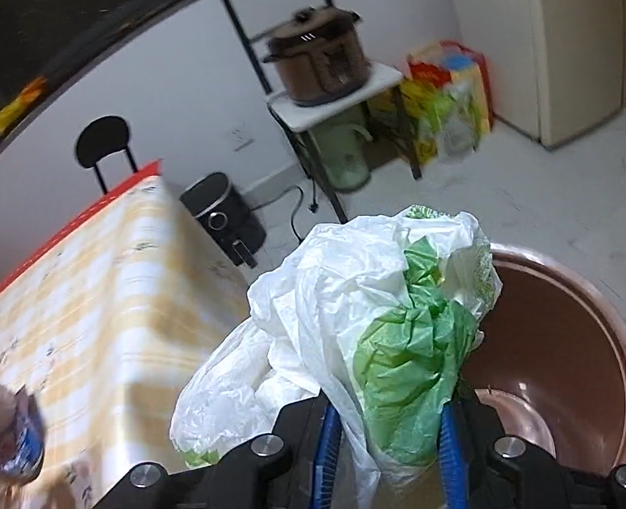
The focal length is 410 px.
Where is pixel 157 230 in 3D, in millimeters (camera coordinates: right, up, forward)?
(-183, 29, 453)

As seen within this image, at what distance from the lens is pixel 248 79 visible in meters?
1.384

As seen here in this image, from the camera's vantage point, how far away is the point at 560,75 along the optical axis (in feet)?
3.455

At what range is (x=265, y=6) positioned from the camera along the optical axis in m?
1.231

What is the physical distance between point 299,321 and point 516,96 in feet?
4.864

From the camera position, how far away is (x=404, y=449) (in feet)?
0.317

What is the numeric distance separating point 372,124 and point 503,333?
126.8 centimetres

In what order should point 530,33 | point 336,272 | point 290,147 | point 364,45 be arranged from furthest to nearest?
point 290,147, point 364,45, point 530,33, point 336,272

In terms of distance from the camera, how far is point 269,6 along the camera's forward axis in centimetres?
123.5

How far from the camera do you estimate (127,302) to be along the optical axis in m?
0.344

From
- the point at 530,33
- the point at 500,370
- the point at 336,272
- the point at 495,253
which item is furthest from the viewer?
the point at 530,33

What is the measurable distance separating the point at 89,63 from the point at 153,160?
454 millimetres

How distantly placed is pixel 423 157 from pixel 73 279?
1275 millimetres

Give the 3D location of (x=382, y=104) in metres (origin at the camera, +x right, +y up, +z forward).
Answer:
(0.230, 0.524, 1.342)

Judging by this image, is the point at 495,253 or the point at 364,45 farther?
the point at 364,45

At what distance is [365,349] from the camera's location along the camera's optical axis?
10.5cm

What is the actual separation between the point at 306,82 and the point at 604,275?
1008 mm

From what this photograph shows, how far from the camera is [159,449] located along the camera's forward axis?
24.9 cm

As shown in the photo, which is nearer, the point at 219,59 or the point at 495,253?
the point at 495,253

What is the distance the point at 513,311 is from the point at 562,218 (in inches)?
38.88

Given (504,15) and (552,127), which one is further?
(552,127)

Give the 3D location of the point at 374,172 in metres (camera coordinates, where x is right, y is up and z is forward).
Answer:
(0.234, 0.321, 1.559)

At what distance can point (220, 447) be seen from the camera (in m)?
0.118
